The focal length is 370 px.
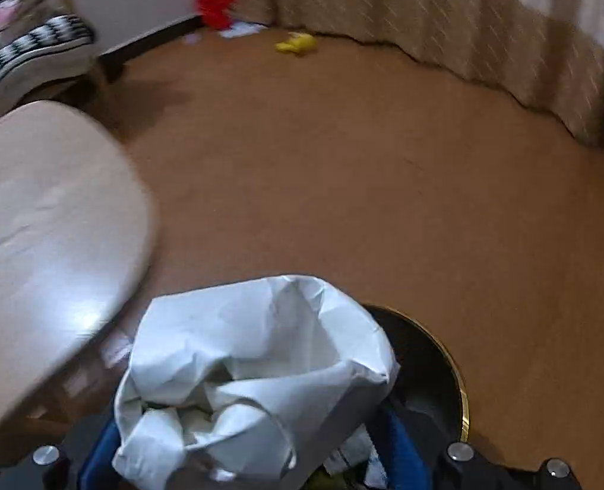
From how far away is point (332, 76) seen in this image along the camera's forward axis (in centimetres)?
129.6

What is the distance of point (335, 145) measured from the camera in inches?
38.86

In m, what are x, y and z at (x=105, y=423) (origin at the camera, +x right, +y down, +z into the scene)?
(-0.048, 0.044, 0.073)

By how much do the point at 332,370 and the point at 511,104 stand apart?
1.509 m

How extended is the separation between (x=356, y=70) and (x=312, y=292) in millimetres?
1443

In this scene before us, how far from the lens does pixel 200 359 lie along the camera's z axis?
0.237 ft

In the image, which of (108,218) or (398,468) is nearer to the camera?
(398,468)

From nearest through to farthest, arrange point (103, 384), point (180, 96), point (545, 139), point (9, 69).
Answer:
point (103, 384) → point (9, 69) → point (545, 139) → point (180, 96)

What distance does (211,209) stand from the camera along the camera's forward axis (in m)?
0.844

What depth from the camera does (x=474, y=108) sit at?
1142 mm

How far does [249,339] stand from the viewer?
3.19 inches

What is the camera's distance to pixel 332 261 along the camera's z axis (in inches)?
28.62

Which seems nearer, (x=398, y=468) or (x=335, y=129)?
(x=398, y=468)

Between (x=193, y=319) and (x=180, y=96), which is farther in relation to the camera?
(x=180, y=96)

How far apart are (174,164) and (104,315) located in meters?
0.894

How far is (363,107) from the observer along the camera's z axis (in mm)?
1130

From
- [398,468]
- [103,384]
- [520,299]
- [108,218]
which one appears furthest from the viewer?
[520,299]

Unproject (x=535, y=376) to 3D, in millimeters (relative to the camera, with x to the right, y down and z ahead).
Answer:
(447, 224, 546)

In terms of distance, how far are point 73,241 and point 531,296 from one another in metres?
0.787

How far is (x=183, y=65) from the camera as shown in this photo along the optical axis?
4.996ft

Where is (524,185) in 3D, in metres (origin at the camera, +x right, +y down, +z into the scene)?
(0.630, -0.184, 0.878)

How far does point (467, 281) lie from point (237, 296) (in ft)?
2.278

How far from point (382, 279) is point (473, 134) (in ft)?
2.187
